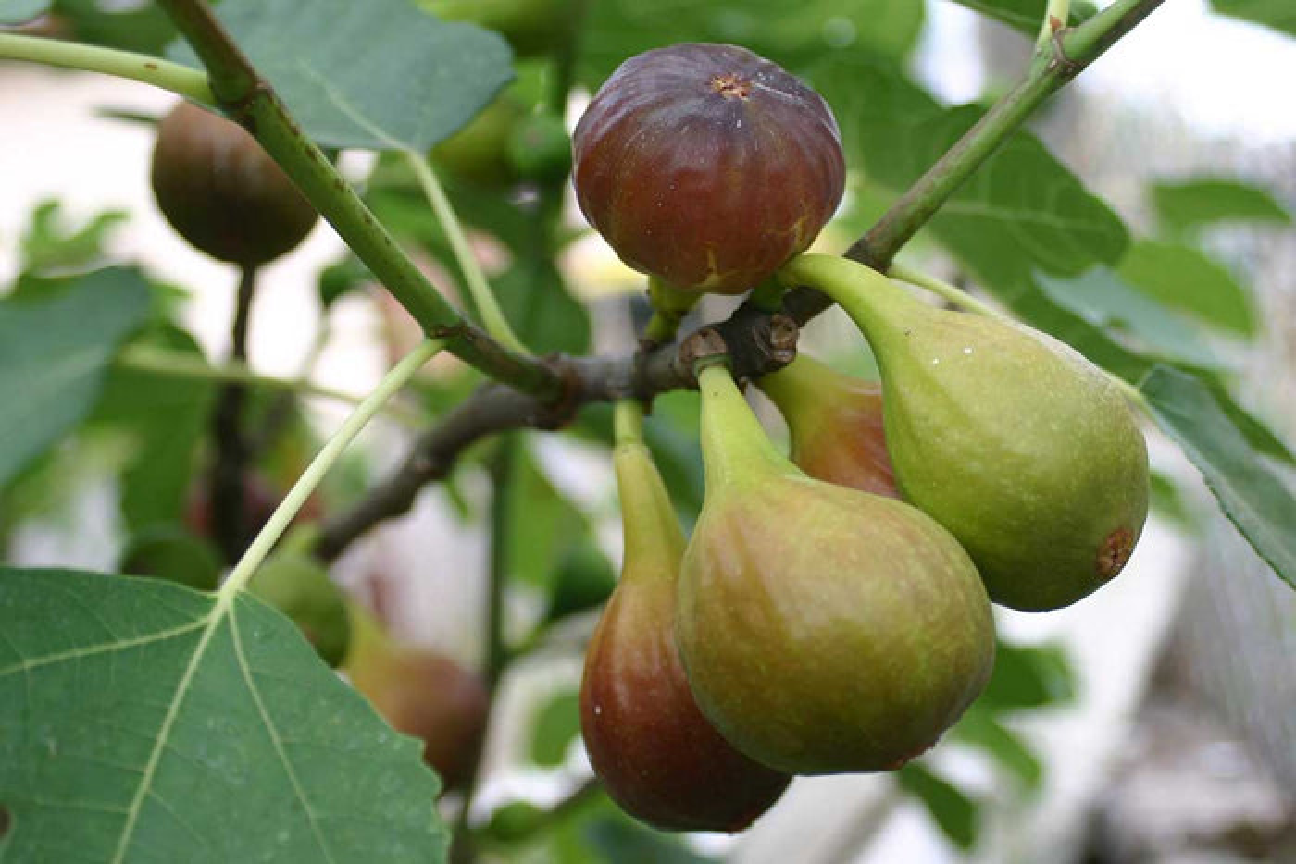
The green fig at (654, 685), length end to end in cm? Roughly is fine. Write numbers in words.
Answer: six centimetres
In this image, which is closer: the green stem at (324, 467) or the pear-shaped fig at (821, 611)?
Answer: the pear-shaped fig
How about the pear-shaped fig at (821, 611), does it exceed 9 centimetres across? Reply YES or NO.
Answer: NO
